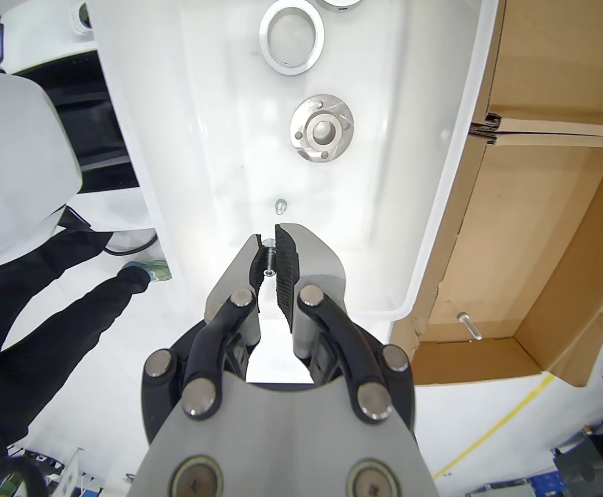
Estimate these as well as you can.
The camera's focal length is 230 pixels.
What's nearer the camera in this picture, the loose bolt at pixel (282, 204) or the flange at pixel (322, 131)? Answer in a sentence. The nearer to the camera, of the loose bolt at pixel (282, 204) and the flange at pixel (322, 131), is the flange.
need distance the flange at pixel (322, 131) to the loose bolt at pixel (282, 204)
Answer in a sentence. The estimated distance from the loose bolt at pixel (282, 204) to the flange at pixel (322, 131) is 3 inches.
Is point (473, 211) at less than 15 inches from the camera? Yes.
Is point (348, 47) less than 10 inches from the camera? Yes.
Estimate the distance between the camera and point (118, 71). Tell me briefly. In camera coordinates, point (118, 71) has a depth of 5 inches.
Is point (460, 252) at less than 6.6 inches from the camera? No.
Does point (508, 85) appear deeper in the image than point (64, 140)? No.
